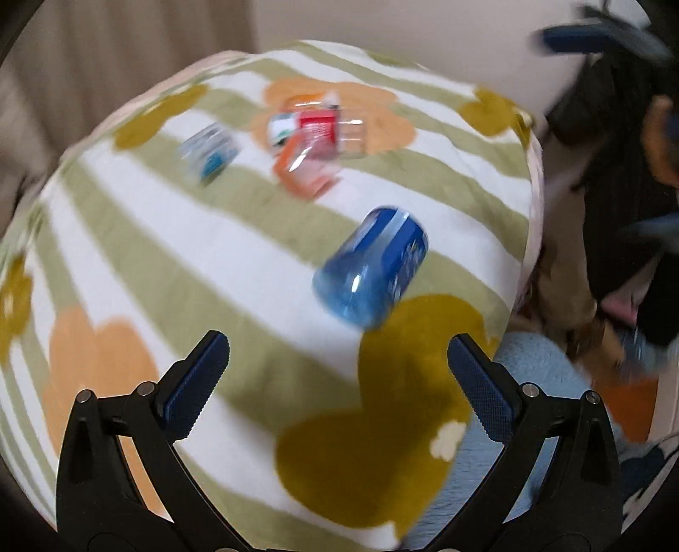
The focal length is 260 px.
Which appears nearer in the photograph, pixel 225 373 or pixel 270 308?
pixel 225 373

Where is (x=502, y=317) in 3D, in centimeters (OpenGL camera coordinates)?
(17.3, -5.8, -23.5)

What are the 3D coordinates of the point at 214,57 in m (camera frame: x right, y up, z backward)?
(-0.468, 0.769, -0.669)

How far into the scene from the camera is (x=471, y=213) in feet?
0.88

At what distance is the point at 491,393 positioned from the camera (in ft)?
0.23

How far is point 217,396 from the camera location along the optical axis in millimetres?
178

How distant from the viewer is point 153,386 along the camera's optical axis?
0.206 feet

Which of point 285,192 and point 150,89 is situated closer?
point 285,192

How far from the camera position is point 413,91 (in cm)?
39.6

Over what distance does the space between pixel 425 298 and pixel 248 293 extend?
16.0cm

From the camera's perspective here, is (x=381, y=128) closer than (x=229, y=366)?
No

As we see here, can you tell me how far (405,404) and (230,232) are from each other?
23.6 cm

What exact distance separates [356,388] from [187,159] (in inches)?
13.03

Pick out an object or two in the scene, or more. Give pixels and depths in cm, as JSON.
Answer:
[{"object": "blanket", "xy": [262, 262], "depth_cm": 24.1}, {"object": "orange wrapper", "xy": [302, 174], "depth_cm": 28.4}]

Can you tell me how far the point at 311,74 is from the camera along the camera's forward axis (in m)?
0.41

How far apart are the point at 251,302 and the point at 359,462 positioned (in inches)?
6.46

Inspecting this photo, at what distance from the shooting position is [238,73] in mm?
409

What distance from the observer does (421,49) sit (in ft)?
1.74
